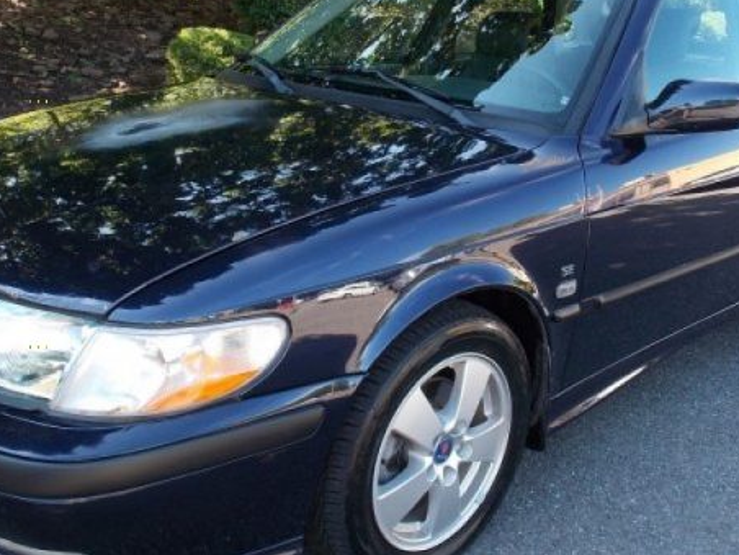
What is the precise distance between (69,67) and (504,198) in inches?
232

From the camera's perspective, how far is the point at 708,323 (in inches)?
132

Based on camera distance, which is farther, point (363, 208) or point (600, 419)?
point (600, 419)

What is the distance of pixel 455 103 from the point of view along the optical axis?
9.23 feet

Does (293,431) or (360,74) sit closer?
(293,431)

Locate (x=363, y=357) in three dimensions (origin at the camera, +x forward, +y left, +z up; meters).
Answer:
(2.07, 0.01, -0.18)

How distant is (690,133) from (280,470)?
5.68ft

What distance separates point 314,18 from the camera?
3473 mm

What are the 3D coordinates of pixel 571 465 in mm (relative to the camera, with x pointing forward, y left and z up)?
(3049, -663, -617)

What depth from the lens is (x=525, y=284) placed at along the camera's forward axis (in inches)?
95.7

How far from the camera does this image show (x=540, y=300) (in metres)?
2.50

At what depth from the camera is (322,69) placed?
10.4 feet

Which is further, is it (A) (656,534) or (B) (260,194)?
(A) (656,534)

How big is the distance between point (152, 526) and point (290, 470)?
31cm

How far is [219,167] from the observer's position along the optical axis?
7.78 ft

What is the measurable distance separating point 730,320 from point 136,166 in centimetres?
228

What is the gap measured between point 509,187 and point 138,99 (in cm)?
140

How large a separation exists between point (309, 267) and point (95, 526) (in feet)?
2.21

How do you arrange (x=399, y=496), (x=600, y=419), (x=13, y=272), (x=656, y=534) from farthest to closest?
(x=600, y=419), (x=656, y=534), (x=399, y=496), (x=13, y=272)

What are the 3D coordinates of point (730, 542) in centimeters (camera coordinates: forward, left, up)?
(270, -104, -77)

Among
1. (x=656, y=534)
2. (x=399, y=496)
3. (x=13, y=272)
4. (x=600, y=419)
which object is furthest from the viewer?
(x=600, y=419)

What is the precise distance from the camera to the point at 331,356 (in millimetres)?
2016

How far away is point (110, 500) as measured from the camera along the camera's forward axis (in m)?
1.78
